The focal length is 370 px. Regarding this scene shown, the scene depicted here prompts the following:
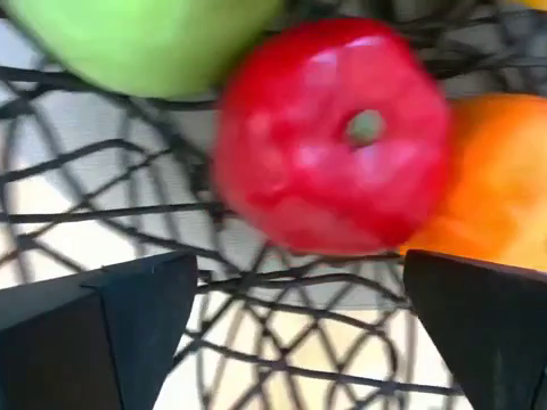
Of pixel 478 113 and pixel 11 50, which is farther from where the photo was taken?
pixel 11 50

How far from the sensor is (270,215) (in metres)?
0.099

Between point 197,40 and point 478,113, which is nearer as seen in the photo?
point 197,40

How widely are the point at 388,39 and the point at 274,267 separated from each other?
113 millimetres

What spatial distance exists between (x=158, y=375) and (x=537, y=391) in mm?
72

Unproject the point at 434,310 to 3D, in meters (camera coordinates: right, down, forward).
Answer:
(0.038, 0.025, 0.088)

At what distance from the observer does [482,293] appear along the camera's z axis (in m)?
0.074

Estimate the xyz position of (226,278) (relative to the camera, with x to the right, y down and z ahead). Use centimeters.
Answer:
(-2.2, 3.4, 16.9)

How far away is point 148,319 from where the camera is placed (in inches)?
2.91

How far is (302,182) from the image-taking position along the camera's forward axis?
0.089 m

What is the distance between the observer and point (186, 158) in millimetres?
156

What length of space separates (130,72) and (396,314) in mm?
154

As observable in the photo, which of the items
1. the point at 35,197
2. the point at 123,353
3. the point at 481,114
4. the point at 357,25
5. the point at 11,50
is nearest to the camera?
the point at 123,353

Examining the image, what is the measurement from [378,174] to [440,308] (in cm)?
3.4

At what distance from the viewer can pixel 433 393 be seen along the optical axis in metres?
0.178

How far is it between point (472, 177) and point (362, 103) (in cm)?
4.2

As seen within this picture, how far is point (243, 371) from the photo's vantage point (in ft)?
0.652

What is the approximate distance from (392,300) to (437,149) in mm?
100

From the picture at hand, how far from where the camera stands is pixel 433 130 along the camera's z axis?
0.308ft

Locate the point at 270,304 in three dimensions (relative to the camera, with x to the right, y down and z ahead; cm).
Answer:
(-0.1, 4.7, 17.4)

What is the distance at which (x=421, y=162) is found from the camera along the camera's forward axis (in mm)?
93

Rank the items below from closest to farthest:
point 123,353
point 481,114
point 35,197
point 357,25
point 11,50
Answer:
point 123,353, point 357,25, point 481,114, point 11,50, point 35,197

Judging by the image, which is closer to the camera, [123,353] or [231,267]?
[123,353]
